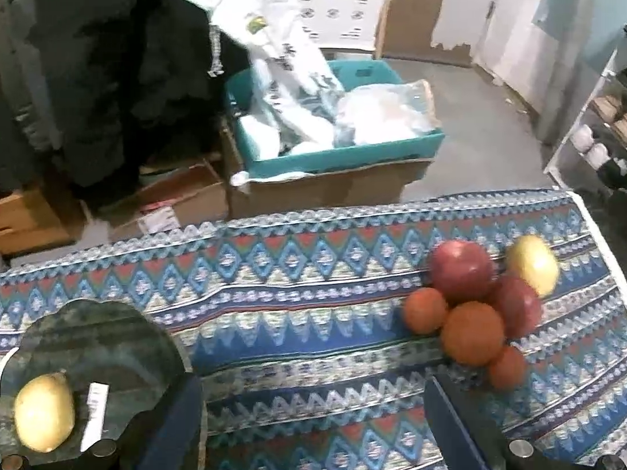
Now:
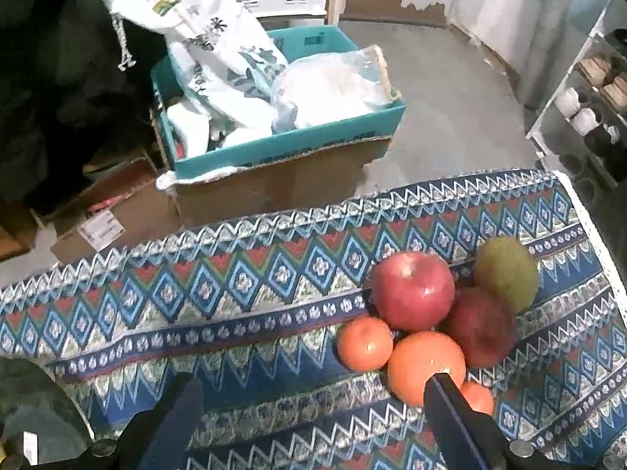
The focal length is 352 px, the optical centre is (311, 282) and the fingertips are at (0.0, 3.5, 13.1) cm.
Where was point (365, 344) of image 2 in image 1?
[425, 311]
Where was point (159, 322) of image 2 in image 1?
[253, 281]
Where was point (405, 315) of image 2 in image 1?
[456, 287]
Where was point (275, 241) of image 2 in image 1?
[351, 226]
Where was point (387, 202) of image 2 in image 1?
[436, 205]
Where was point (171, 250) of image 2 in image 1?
[263, 225]
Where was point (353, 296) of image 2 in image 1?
[412, 276]
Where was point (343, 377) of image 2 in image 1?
[406, 339]
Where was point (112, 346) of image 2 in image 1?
[203, 301]
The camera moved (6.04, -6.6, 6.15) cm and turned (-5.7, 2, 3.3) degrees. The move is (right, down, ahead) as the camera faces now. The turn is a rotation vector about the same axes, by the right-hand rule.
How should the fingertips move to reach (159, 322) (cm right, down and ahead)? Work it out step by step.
Same point in image 1: (253, 281)
Lens distortion: too large to triangulate
Depth ~ 28.1 cm
Right of the camera ~ -13.0 cm
Down from the camera ~ 3.5 cm
From the fingertips = (right, down, depth) - fingertips = (-13.0, 3.5, 28.1) - (0.0, 3.5, 13.1) = (-13.0, 0.0, 15.0) cm
Is that point where the fingertips would close? no
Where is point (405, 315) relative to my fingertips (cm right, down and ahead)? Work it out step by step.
Same point in image 1: (456, 287)
Lens distortion: small
Corrected for the turn = (456, 287) rotated by (5.7, -2, -3.3) degrees = (442, 244)
Parallax in y = 244 - 315 = -71 px
Pixels from centre = 244 - 282 = -38 px
Depth = (focal length * move down - pixels from centre * move ahead) / parallax = (352 * (-6.6) - (-38) * 6.15) / (-71) = (-2323.2 - (-233.7)) / (-71) = -2089.5 / (-71) = 29.4 cm
Right of the camera ~ 8.1 cm
Down from the camera ~ 2.8 cm
From the fingertips = (right, down, depth) - fingertips = (8.1, 2.8, 29.4) - (0.0, 3.5, 13.1) = (8.1, -0.7, 16.3) cm
Is that point where the fingertips would close? no
